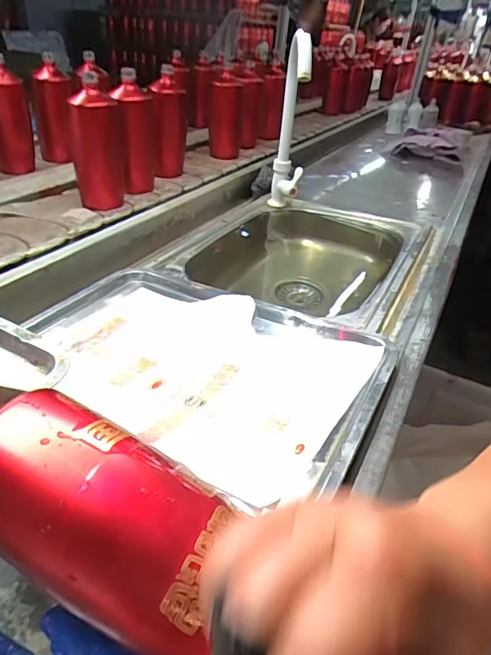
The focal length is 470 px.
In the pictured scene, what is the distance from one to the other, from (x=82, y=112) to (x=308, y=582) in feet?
2.687

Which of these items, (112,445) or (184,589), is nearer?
(184,589)

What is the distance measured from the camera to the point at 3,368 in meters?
0.406

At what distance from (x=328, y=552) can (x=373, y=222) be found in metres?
0.840

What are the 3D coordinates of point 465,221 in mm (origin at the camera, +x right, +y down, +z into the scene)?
(446, -216, 961)

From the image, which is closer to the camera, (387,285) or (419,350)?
(419,350)

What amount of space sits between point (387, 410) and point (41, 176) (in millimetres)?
782

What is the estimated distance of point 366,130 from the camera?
5.702 ft

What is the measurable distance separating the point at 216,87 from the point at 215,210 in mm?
399

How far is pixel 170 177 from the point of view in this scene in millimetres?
1037

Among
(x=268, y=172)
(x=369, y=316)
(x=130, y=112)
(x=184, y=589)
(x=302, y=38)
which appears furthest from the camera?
(x=268, y=172)

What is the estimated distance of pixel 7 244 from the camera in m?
0.694

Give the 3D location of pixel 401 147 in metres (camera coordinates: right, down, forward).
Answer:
(0.474, -0.546, 1.434)

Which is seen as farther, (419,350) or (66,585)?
(419,350)

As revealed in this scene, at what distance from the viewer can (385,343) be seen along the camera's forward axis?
0.523 metres

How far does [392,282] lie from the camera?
0.681m

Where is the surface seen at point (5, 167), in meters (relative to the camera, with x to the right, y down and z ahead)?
(-0.522, -0.347, 1.028)

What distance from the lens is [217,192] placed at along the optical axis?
942mm

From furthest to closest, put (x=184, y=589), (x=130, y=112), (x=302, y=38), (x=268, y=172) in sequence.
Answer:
(x=268, y=172) → (x=302, y=38) → (x=130, y=112) → (x=184, y=589)

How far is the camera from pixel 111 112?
0.762m

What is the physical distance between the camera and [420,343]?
1.806ft

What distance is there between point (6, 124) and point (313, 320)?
81.8cm

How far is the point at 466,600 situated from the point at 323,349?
1.313 ft
